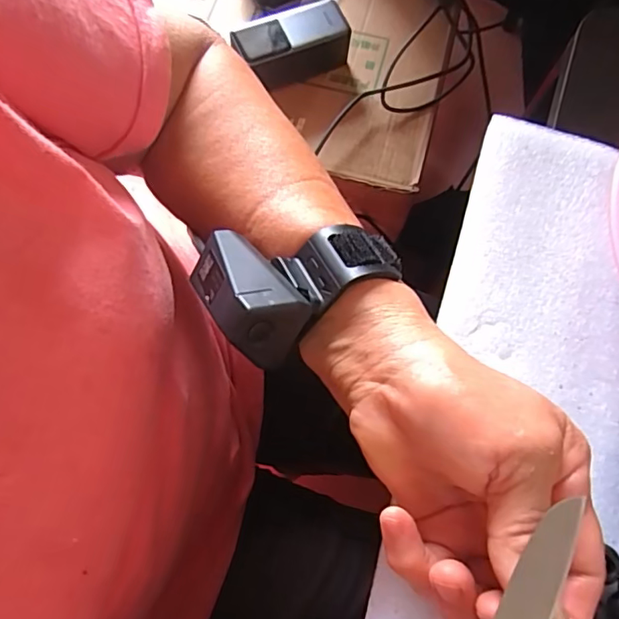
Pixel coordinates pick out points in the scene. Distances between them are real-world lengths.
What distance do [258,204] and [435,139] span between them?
1011mm

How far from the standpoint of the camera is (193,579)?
36.4 centimetres

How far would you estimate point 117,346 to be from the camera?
8.50 inches

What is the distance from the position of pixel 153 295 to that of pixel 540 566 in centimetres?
18.3

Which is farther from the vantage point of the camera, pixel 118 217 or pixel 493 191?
pixel 493 191

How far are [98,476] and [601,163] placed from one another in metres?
0.307

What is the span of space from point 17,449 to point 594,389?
0.259 metres

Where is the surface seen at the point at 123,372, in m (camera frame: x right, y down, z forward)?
(-0.076, 0.026, 0.219)

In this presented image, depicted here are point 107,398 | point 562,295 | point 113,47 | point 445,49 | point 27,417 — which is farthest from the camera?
point 445,49

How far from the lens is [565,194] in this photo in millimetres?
295

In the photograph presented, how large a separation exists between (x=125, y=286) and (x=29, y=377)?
0.050 meters

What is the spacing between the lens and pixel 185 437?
0.297 m

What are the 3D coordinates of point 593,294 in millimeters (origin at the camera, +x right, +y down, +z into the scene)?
(152, -8, 279)

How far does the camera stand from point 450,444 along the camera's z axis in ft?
0.636

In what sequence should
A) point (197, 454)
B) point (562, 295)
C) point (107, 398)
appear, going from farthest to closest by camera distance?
point (197, 454) → point (562, 295) → point (107, 398)

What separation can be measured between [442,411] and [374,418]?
3.3 cm

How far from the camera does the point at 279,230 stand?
26.1cm

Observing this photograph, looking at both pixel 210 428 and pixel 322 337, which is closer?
pixel 322 337

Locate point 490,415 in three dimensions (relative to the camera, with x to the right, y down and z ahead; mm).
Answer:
(67, 39, 192)

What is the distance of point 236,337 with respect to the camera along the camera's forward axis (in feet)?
0.687

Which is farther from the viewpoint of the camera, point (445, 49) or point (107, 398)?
point (445, 49)

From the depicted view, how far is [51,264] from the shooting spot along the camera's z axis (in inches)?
7.72

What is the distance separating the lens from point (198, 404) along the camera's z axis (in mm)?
310
